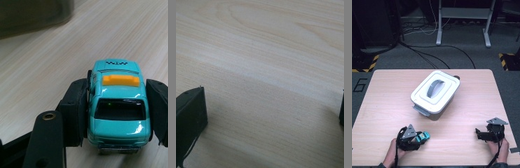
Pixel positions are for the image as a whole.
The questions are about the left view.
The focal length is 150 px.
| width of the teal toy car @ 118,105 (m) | 0.030 |
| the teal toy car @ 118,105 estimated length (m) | 0.052 |
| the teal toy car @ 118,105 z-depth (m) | 0.075 |
